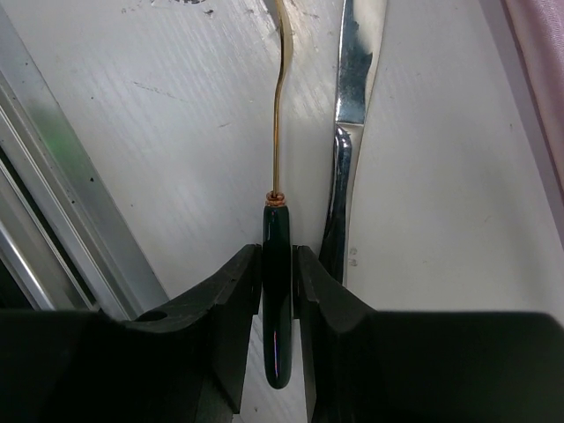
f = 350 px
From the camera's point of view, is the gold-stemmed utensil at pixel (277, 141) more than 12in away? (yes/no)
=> No
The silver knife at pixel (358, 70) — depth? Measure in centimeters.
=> Approximately 13.5cm
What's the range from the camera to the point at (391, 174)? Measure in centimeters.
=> Approximately 14.4cm
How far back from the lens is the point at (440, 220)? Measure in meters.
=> Approximately 0.148m
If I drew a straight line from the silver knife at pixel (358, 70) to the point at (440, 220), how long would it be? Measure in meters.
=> Approximately 0.071m
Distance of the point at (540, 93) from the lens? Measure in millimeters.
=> Approximately 131mm
